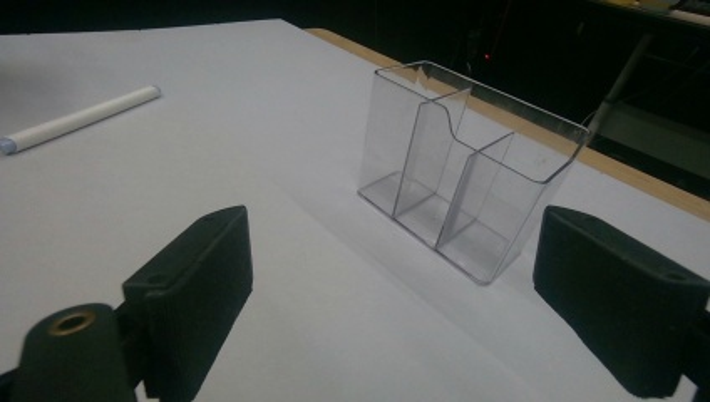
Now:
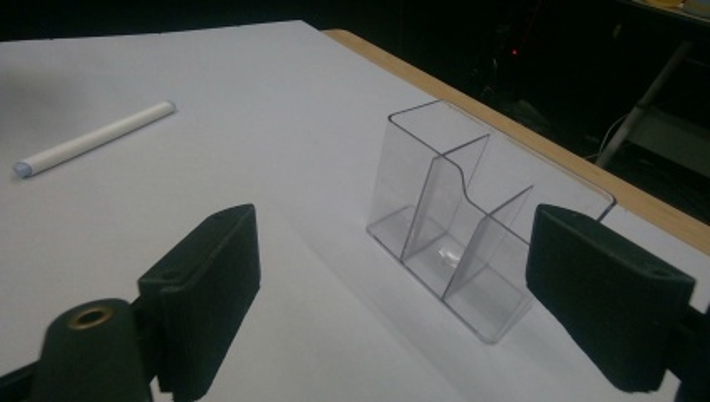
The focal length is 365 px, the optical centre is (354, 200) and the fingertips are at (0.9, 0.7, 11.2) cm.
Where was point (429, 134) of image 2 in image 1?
[416, 84]
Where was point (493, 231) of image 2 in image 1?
[483, 167]
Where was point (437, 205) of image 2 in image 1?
[424, 164]
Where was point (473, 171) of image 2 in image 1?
[460, 116]
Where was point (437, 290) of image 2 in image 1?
[430, 241]
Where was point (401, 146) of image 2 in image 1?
[388, 96]
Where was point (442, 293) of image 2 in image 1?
[435, 244]
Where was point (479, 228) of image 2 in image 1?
[468, 164]
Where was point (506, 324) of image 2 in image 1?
[497, 267]
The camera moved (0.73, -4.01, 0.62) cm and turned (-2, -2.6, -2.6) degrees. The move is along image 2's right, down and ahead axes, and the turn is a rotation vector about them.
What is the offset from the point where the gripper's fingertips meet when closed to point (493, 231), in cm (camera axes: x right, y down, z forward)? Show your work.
In image 1: (483, 167)
Lens distortion: small
With the camera's turn undone = (483, 167) rotated by (2, 2.6, 2.6) degrees = (504, 160)
Shift in y = 160 - 231 = -71 px
Pixels from centre = 160 - 200 = -40 px
Depth = (focal length · move down - pixels from centre · move ahead) / shift = (365 · (-4.01) - (-40) · 0.62) / (-71) = (-1463.65 - (-24.8)) / (-71) = -1438.85 / (-71) = 20.3 cm
Right of the camera = (x - centre x) · depth / focal length = (493 - 354) · 20.3 / 365 = 7.7 cm
Down from the camera = (y - centre y) · depth / focal length = (231 - 200) · 20.3 / 365 = 1.7 cm
From the fingertips = (right, down, depth) - fingertips = (7.7, 1.7, 20.3) - (0.9, 0.7, 11.2) = (6.8, 1.0, 9.1) cm
Is that point where the fingertips would close? no
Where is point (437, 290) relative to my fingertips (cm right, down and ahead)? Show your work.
In image 1: (430, 241)
Lens distortion: small
With the camera's turn undone = (430, 241) rotated by (2, 2.6, 2.6) degrees = (445, 232)
Shift in y = 232 - 290 = -58 px
Pixels from centre = 232 - 200 = 32 px
Depth = (focal length · move down - pixels from centre · move ahead) / shift = (365 · (-4.01) - 32 · 0.62) / (-58) = (-1463.65 - 19.84) / (-58) = -1483.49 / (-58) = 25.6 cm
Right of the camera = (x - centre x) · depth / focal length = (437 - 354) · 25.6 / 365 = 5.8 cm
Down from the camera = (y - centre y) · depth / focal length = (290 - 200) · 25.6 / 365 = 6.3 cm
From the fingertips = (right, down, depth) - fingertips = (5.8, 6.3, 25.6) - (0.9, 0.7, 11.2) = (4.9, 5.6, 14.4) cm
Is that point where the fingertips would close? no
